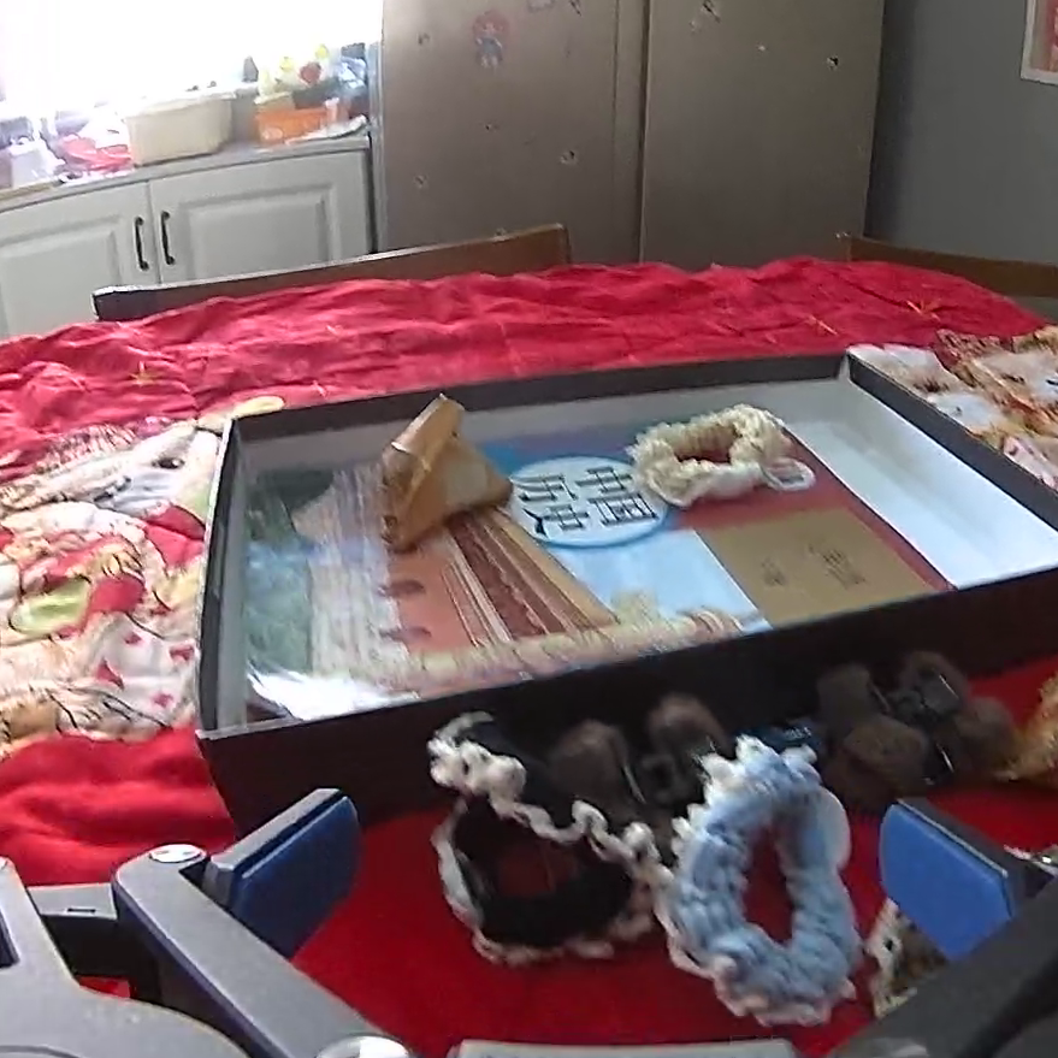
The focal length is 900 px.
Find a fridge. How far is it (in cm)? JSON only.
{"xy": [627, 28], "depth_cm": 129.2}
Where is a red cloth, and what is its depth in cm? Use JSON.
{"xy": [37, 858], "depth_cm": 20.8}
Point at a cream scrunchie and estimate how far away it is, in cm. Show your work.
Location: (711, 455)
Edge pixels: (634, 469), (792, 443)
Span in the image = sqrt((792 - 634)**2 + (469 - 443)**2) = 160 px
Real span ~ 7.3 cm
Distance = focal length * real span / span in the image = 900 * 7.3 / 160 = 41.1 cm
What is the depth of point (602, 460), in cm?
41.1
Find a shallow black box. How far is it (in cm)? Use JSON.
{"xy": [988, 593], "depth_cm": 27.5}
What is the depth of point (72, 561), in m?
0.34
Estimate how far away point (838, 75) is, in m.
1.43
